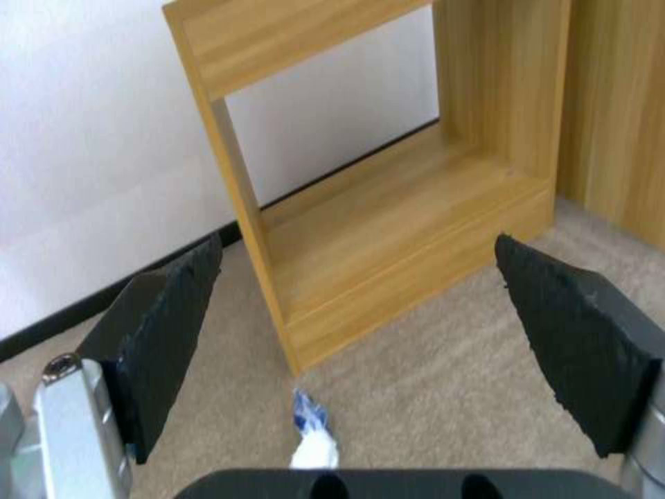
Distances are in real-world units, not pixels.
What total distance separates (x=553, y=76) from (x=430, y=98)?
52.0 centimetres

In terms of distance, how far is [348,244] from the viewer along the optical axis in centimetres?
69.1

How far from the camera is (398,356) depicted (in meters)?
0.598

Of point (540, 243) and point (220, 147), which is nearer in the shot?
point (220, 147)

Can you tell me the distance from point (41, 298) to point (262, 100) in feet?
2.448

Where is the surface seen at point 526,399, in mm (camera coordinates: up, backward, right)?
(-161, -485, 276)

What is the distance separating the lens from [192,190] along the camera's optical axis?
0.946m

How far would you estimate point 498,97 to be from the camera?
0.692 meters

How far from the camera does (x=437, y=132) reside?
36.31 inches

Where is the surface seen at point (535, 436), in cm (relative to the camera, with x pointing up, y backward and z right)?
(-18.7, -45.1, 26.9)

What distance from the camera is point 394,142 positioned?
3.503 feet

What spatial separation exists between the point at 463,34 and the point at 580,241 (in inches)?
15.82

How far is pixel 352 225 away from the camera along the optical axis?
0.729 m

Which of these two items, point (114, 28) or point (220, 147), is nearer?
point (220, 147)

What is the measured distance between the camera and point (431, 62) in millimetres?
1012

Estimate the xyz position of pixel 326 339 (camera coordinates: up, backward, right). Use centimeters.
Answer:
(-12.1, -61.8, -1.6)

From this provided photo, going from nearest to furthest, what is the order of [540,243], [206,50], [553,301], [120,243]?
[553,301], [206,50], [540,243], [120,243]

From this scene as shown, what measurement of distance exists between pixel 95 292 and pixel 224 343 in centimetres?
52.6

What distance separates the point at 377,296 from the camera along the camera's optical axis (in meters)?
0.624

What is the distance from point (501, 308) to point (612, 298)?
56.9 centimetres

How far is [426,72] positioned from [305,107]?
38.2 centimetres

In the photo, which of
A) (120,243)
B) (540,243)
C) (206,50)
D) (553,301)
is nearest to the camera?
(553,301)

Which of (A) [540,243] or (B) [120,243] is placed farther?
(B) [120,243]
